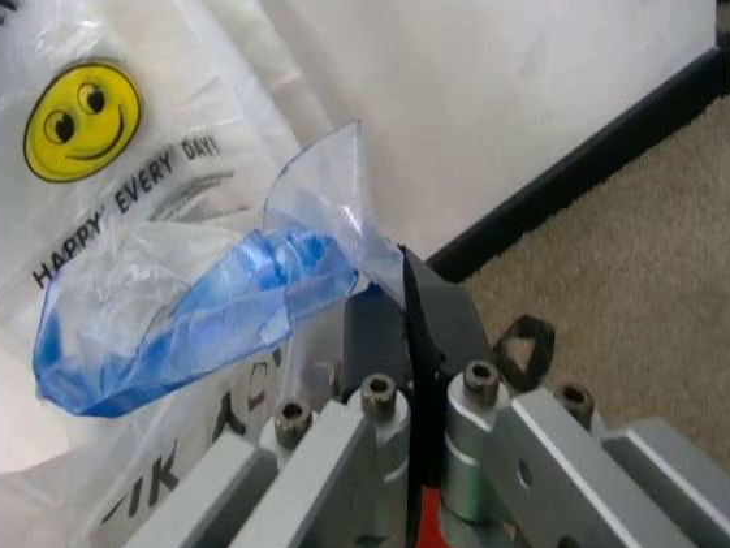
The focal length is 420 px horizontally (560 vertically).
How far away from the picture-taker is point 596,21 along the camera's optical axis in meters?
0.40

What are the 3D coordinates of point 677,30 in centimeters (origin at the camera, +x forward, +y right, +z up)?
(41.8, 30.7, 17.9)

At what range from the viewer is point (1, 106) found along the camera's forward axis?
316mm

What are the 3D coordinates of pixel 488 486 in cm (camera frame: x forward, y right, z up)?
(8.7, 2.5, -3.3)

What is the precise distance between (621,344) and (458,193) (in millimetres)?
192

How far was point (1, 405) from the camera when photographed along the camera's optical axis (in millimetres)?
511

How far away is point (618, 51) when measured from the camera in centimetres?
41.7

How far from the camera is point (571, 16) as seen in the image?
392 millimetres

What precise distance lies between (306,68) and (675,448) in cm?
35.7

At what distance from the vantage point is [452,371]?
0.09 metres

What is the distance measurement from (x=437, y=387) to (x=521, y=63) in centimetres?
38.1

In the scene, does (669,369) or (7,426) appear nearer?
(669,369)

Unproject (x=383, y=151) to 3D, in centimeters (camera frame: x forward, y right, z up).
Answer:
(42.6, 1.8, 9.2)

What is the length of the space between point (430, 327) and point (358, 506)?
0.122 ft

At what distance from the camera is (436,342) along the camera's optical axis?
97 millimetres

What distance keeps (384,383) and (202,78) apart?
248 millimetres

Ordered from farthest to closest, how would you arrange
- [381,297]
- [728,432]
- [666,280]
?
1. [666,280]
2. [728,432]
3. [381,297]

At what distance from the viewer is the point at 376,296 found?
116 millimetres

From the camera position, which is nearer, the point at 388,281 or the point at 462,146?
the point at 388,281

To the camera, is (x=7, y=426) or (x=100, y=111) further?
(x=7, y=426)

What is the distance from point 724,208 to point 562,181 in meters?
0.14

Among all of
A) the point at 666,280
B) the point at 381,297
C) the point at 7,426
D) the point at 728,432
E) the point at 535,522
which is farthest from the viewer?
the point at 7,426

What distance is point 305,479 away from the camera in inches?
2.58
